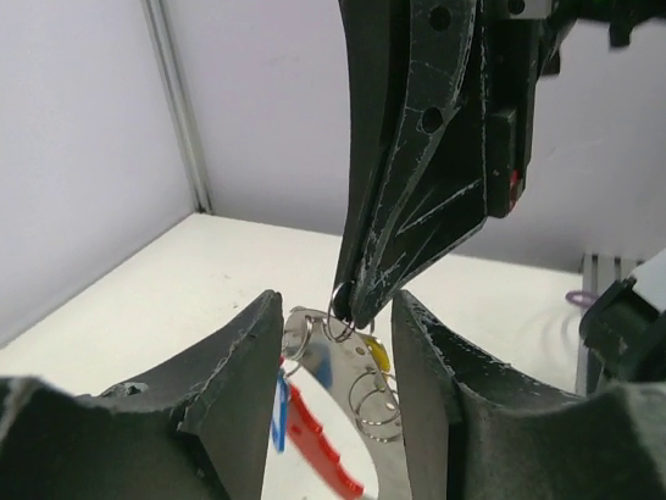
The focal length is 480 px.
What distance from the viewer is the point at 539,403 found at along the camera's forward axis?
67 millimetres

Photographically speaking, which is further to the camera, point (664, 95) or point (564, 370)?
point (664, 95)

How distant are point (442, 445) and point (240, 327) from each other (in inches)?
2.04

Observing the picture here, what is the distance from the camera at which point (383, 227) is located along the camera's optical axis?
0.18 meters

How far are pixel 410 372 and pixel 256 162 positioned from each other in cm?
83.0

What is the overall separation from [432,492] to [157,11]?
0.91m

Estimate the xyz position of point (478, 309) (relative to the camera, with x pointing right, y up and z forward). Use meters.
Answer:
(0.192, -0.078, 0.629)

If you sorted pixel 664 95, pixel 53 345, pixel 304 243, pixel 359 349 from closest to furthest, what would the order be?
pixel 359 349 → pixel 664 95 → pixel 53 345 → pixel 304 243

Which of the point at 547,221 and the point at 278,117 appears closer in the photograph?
the point at 547,221

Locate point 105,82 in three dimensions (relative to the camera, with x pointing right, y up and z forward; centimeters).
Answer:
(-36.4, 26.9, 75.9)

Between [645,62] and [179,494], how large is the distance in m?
0.69

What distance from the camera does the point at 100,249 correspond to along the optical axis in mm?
795

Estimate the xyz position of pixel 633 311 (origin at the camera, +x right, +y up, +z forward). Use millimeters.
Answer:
(252, -52, 395)

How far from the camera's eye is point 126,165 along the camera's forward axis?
819mm

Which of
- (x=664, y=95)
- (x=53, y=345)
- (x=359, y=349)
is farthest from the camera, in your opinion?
(x=53, y=345)

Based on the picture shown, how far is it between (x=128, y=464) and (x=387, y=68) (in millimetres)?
159

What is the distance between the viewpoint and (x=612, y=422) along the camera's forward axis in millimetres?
35

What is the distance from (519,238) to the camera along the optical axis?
2.465 ft

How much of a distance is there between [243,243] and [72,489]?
80.3 cm

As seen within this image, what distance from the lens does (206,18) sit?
30.95 inches

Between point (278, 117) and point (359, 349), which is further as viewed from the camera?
point (278, 117)

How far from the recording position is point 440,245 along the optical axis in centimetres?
20.3

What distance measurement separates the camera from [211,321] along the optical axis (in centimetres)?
66.0
